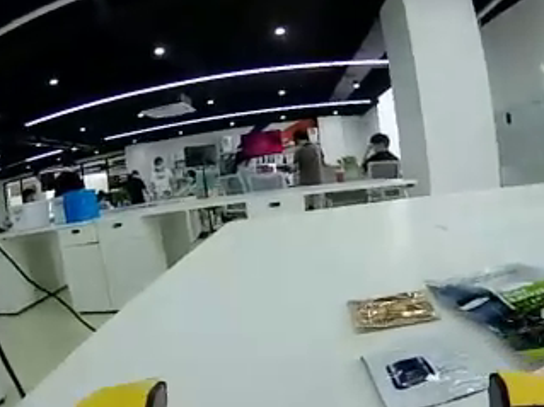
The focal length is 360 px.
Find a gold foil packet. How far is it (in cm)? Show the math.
Position in the image: (405, 307)
Edges: (353, 317), (431, 305)
Size in the image = √((431 − 353)² + (317 − 305)²) = 79 px
True size ≈ 6.5 cm
Distance = focal length × true size / size in the image = 360 × 6.5 / 79 = 29.6 cm
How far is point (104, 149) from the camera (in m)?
4.940
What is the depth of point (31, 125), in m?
4.296
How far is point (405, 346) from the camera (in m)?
0.221
